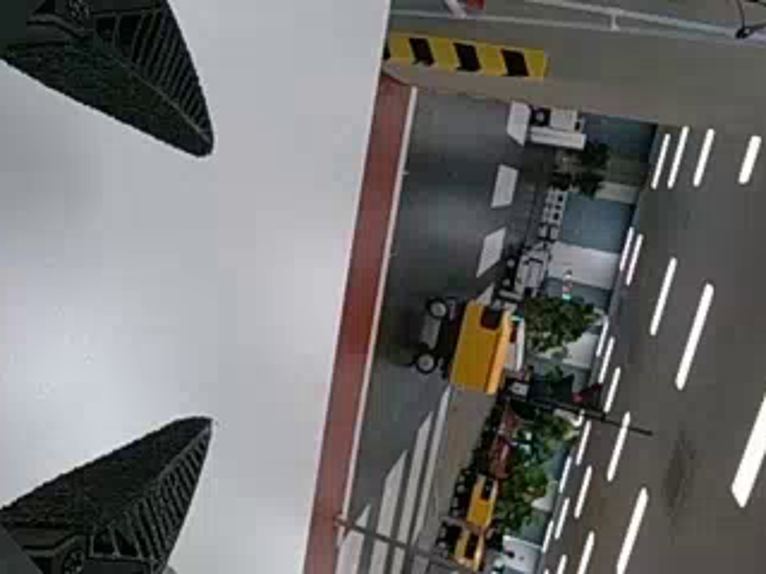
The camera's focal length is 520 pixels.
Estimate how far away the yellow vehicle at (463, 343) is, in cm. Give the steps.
Actual size ≈ 72.3 cm
Endpoints: (455, 384), (473, 302)
Size in the image = √((473 − 455)² + (384 − 302)²) = 84 px
Distance = focal length × actual size ÷ size in the image = 520 × 72.3 ÷ 84 = 447.6 cm
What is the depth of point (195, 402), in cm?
37.8
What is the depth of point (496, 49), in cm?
194.8
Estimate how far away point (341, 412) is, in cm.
332.0
